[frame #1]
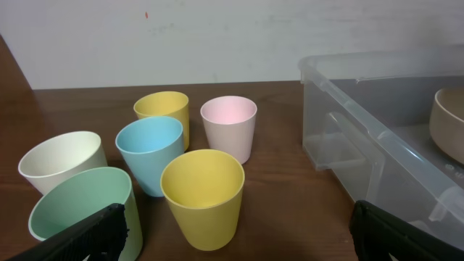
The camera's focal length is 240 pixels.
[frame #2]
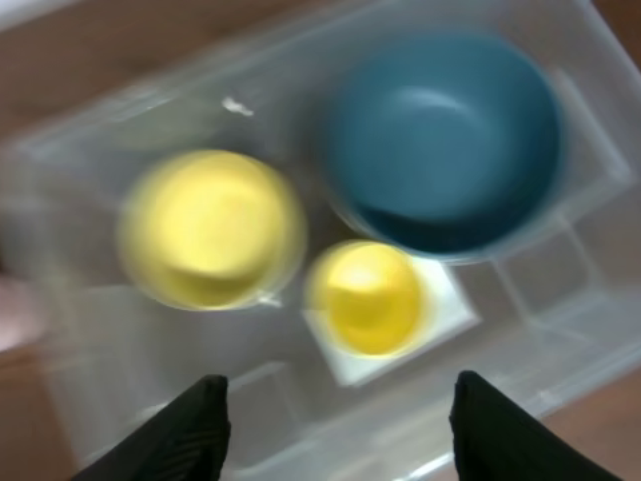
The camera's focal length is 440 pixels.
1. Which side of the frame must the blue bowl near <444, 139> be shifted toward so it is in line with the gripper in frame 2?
Left
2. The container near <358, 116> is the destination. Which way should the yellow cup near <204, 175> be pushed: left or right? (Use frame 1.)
Right
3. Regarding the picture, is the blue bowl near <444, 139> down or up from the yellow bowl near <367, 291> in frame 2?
Up
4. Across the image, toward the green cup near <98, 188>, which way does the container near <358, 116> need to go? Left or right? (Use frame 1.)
Left
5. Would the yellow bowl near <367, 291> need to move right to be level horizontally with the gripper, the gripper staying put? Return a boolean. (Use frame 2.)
False
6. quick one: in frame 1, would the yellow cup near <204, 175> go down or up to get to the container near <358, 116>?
Up
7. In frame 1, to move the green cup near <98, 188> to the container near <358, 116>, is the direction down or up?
Up
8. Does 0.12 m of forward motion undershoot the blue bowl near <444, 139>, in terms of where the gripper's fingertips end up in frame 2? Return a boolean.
True
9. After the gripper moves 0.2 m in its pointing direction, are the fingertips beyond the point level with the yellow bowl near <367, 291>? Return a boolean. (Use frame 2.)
True
